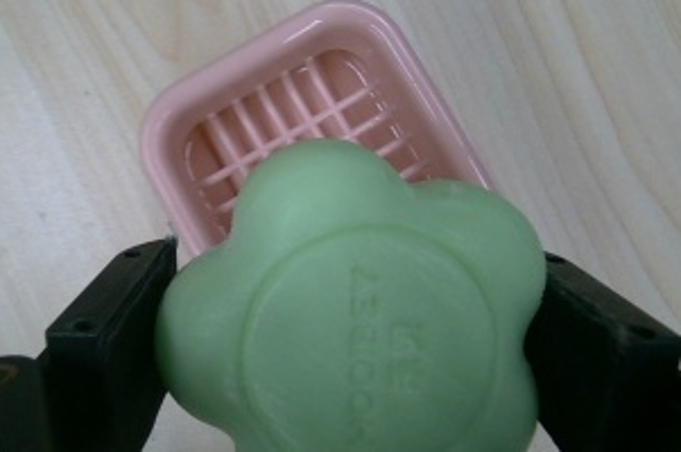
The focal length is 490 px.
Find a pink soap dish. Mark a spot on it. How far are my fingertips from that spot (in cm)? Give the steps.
Where the fingertips would meet: pixel (325, 263), depth ≈ 11.2 cm
Pink soap dish: pixel (324, 77), depth ≈ 15.1 cm
Forward = object depth - fingertip depth = 15.1 - 11.2 = 3.9 cm
Right of the fingertips ≈ 0.3 cm
Down from the fingertips ≈ -5.5 cm
Straight-line distance = sqrt(forward^2 + right^2 + down^2) = sqrt(3.9^2 + 0.3^2 + (-5.5)^2) = 6.7 cm
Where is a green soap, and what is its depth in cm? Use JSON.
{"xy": [342, 324], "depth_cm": 6.9}
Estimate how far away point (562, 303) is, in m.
0.076
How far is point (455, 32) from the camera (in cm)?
17.4
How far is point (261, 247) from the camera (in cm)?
7.2
